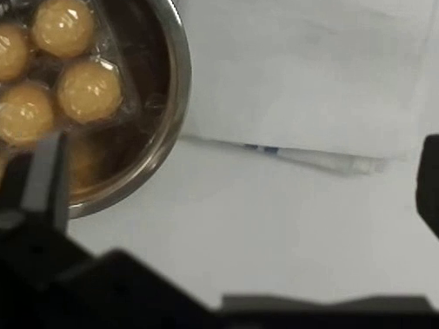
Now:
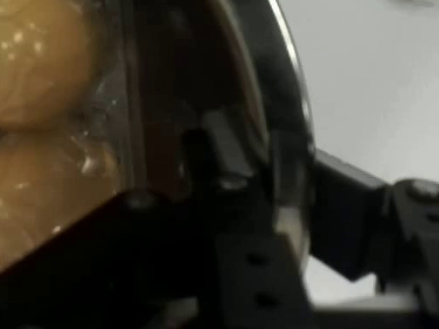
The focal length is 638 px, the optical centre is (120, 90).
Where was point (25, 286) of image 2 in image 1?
on the gripper
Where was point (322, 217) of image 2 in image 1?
on the gripper
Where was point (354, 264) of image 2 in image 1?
on the gripper
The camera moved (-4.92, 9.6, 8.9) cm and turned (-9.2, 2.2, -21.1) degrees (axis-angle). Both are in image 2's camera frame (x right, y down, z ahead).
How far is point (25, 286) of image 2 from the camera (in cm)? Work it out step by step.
Match in image 1: it moves with the camera, so can't triangulate
Estimated depth ≈ 9.7 cm
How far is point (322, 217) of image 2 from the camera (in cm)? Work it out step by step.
Match in image 1: it moves with the camera, so can't triangulate
Estimated depth ≈ 11.9 cm
